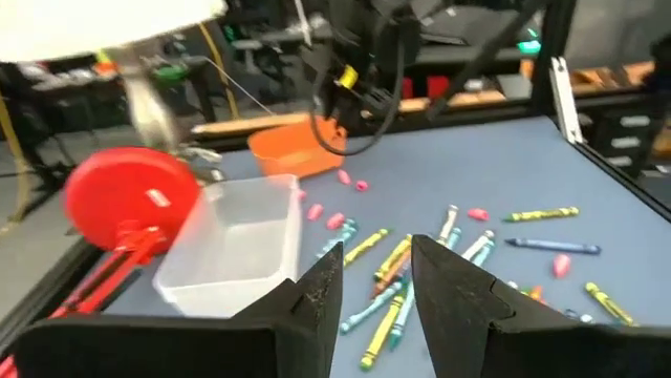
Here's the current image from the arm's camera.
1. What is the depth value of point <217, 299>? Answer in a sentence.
The distance from the camera to point <217, 299> is 12.6 in.
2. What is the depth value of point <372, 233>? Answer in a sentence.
The distance from the camera to point <372, 233> is 17.2 in.
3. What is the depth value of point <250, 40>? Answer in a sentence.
The distance from the camera to point <250, 40> is 114.4 in.
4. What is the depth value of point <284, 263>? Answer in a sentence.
The distance from the camera to point <284, 263> is 12.6 in.
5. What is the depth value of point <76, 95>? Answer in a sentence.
The distance from the camera to point <76, 95> is 73.0 in.
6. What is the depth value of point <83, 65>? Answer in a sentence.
The distance from the camera to point <83, 65> is 85.5 in.
